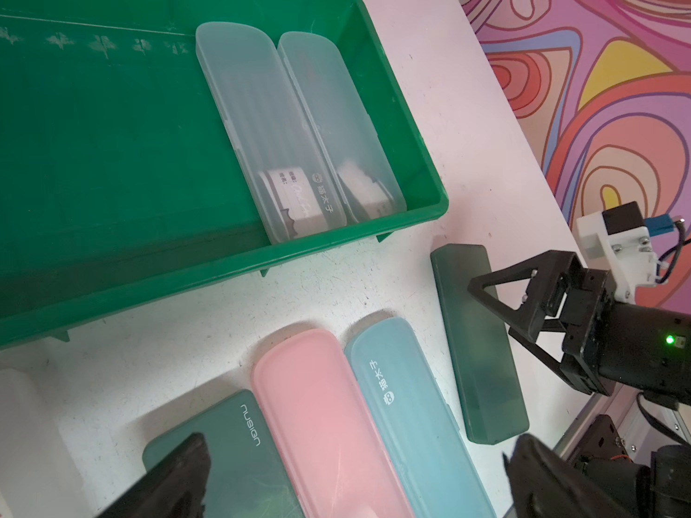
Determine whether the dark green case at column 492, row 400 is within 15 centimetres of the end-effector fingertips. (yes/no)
No.
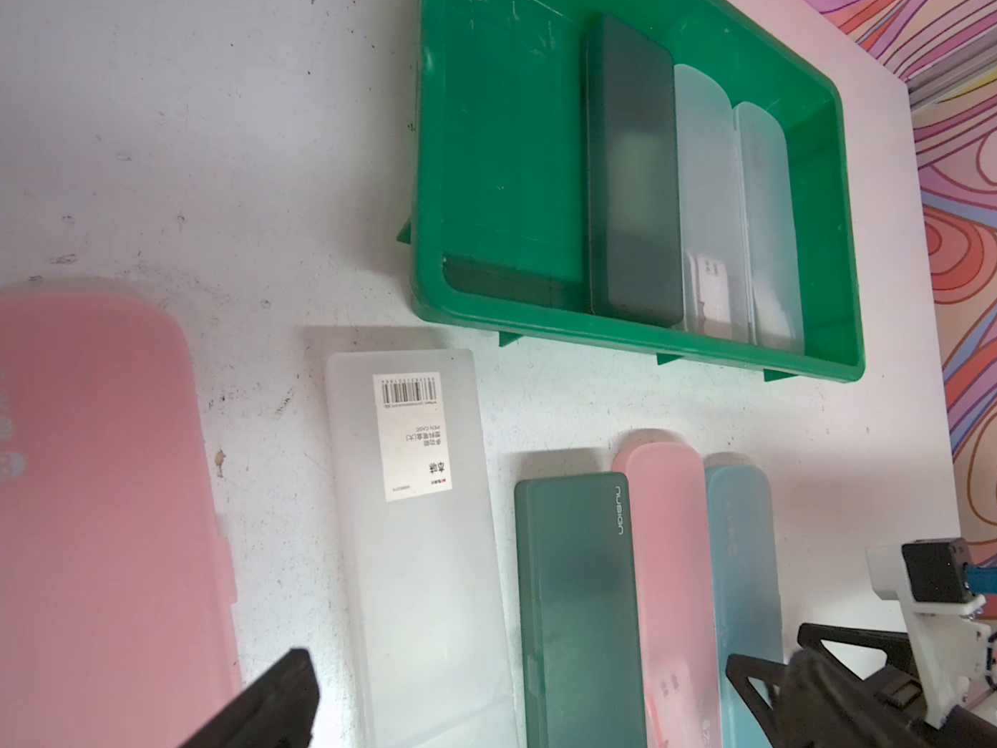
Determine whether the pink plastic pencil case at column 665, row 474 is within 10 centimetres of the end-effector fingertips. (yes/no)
No.
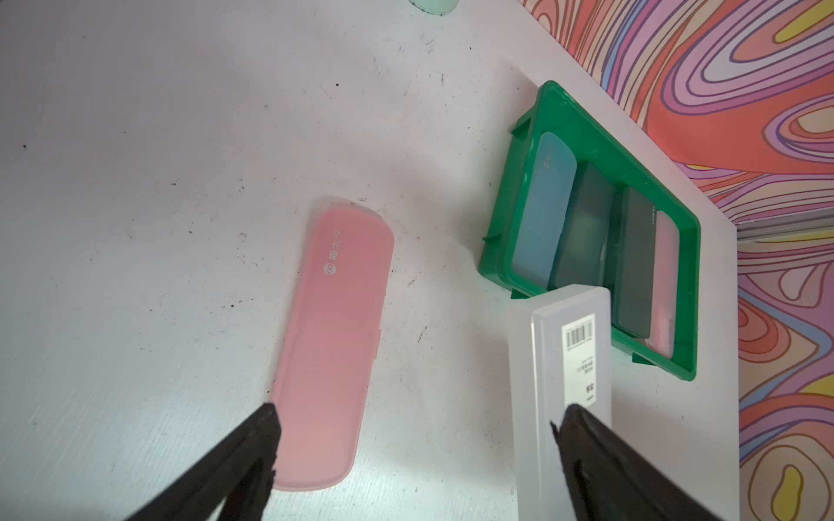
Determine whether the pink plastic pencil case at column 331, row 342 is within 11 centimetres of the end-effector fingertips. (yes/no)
No.
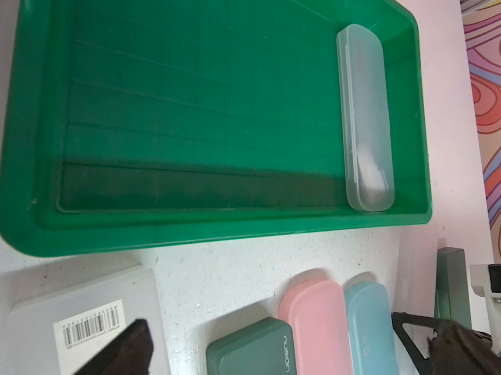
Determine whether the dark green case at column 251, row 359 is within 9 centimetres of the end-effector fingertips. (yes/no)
No.
